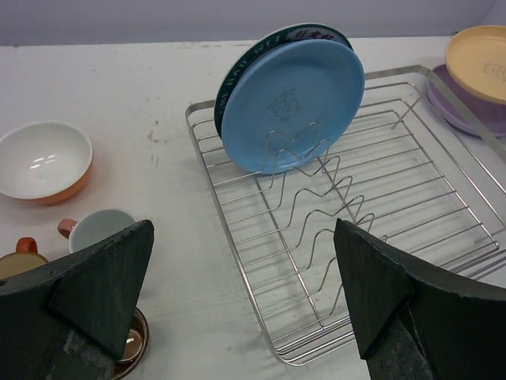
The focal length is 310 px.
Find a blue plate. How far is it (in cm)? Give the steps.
Pixel: (301, 93)
Endpoints: (234, 162), (348, 48)
Size in the image = √((348 − 234)² + (162 − 48)²) = 161 px
True size ≈ 19.0 cm
Distance = focal length × true size / size in the image = 310 × 19.0 / 161 = 36.6 cm
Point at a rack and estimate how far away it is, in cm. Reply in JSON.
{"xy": [380, 180], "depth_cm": 50.1}
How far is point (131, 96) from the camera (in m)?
0.514
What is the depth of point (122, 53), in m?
0.563
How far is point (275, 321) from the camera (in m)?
0.370
